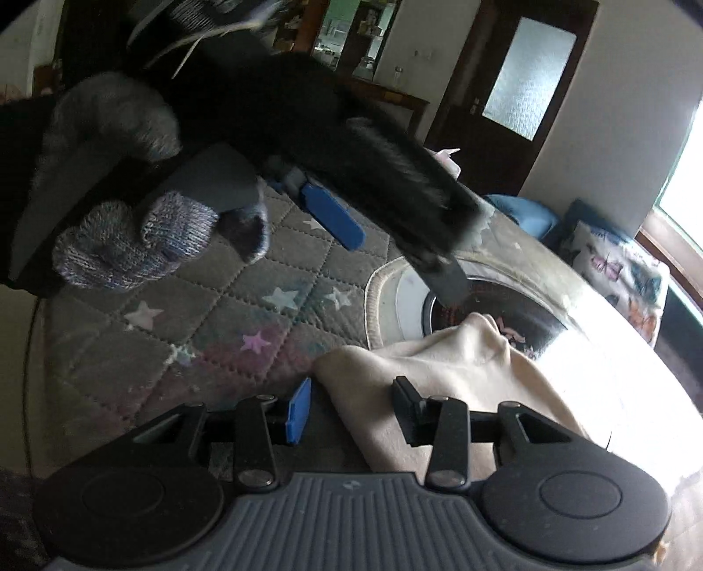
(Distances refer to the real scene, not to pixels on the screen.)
From pixel x=461, y=74 to pixel x=354, y=348 it is 2.58 m.
From pixel x=483, y=159 to pixel x=374, y=110 it is 2.46 m.
From pixel x=414, y=95 to pixel x=515, y=170 it is 1.00 m.
In camera coordinates, pixel x=414, y=95 has a depth of 2.17 m.
Of pixel x=374, y=110 and pixel x=354, y=348, the one sitting further away is pixel x=354, y=348.
